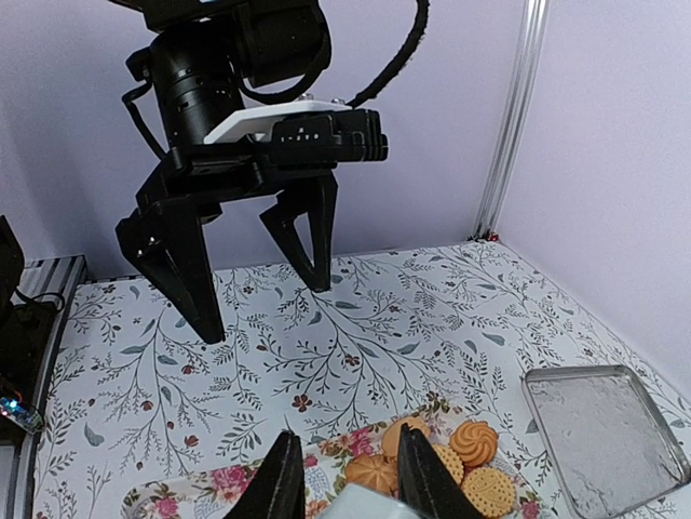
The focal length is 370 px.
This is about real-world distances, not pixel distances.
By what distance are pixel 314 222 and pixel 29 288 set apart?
16.87 inches

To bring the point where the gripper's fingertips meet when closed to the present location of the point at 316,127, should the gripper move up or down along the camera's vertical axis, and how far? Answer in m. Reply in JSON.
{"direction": "up", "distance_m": 0.109}

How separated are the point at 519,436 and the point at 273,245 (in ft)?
1.413

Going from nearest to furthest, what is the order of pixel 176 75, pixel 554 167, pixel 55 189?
pixel 176 75 < pixel 55 189 < pixel 554 167

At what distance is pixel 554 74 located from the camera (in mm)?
514

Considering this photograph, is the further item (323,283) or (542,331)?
(542,331)

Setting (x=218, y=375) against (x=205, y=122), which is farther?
(x=218, y=375)

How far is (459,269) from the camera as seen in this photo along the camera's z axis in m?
0.557

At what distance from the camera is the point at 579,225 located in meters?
0.521

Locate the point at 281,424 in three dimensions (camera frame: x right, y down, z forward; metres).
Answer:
(-0.056, 0.142, 0.290)

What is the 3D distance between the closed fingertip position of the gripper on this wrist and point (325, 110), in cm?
13.2

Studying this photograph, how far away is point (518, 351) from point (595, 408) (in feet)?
0.390

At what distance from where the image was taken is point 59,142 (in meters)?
0.367

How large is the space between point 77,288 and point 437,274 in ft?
1.681

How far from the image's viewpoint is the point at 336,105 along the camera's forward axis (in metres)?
0.154

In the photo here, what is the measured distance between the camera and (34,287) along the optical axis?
0.371 meters

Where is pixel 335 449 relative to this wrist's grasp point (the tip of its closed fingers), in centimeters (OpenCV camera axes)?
(-1.1, 10.0, 17.3)

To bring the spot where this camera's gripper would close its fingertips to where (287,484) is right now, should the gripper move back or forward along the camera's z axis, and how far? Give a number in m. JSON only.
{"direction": "back", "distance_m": 0.020}

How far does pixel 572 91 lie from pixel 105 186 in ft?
2.399

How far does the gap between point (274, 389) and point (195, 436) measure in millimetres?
86

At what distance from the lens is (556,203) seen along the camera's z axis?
56.1 cm

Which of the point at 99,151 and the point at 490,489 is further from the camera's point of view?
the point at 99,151

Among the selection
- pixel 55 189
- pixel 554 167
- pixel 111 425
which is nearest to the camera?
pixel 111 425

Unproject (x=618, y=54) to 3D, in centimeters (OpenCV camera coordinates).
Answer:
(41.3, -30.8, 39.4)

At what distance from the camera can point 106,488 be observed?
20.1 centimetres

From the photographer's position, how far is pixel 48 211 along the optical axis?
1.321ft

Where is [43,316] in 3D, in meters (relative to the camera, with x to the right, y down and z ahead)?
(-0.351, 0.068, 0.323)
